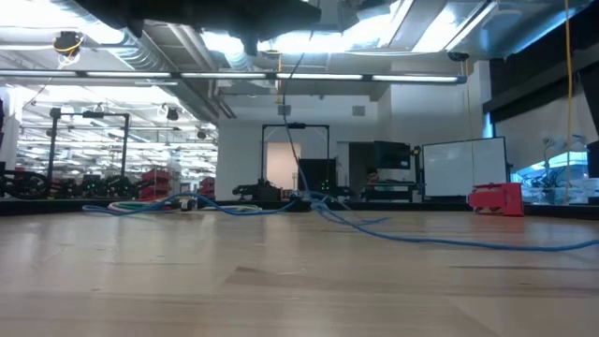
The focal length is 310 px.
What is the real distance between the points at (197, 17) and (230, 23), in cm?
3.9
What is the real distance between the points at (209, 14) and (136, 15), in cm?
8.4
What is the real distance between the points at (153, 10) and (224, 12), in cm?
7.8
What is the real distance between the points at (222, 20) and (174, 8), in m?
0.053
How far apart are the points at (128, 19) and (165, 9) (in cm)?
3.9
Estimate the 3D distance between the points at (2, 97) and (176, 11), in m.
0.278
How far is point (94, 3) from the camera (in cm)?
33.2
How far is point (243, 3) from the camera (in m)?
0.271
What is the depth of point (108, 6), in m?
0.339
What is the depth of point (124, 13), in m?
0.323
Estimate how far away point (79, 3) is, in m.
0.331
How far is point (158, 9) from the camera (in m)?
0.331
